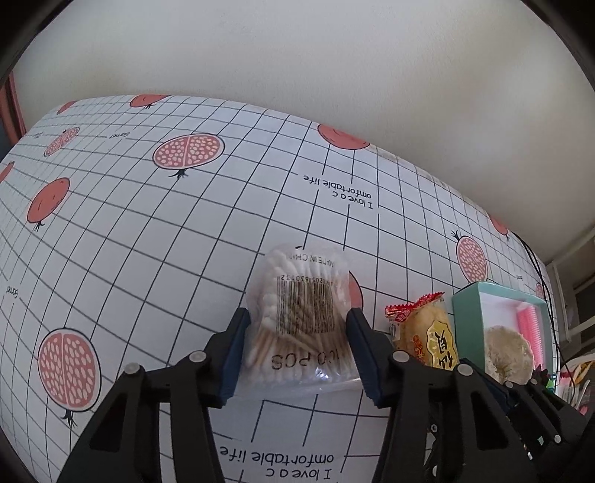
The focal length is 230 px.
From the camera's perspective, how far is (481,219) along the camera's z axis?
249 millimetres

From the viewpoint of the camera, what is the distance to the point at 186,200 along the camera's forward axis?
15.7cm

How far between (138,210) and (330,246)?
0.497 ft

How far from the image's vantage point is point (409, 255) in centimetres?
18.0

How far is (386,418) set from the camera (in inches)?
4.40

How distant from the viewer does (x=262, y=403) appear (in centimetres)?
10.6

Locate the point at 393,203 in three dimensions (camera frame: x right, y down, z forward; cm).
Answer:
(9.5, -5.1, 20.8)

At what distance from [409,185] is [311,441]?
0.259m

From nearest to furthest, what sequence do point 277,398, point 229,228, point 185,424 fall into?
point 185,424 → point 277,398 → point 229,228

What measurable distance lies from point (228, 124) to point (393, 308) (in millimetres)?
241

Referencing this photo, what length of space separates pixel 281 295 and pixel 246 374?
0.131ft

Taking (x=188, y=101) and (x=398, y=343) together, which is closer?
(x=398, y=343)

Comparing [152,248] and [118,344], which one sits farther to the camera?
[152,248]

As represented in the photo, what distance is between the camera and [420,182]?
0.241 m

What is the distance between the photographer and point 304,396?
0.368ft

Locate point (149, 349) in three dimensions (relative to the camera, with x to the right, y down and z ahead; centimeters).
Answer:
(-8.5, 5.4, 10.4)

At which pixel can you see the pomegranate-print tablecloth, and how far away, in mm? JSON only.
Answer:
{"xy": [149, 240], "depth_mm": 135}

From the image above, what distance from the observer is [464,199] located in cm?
25.6
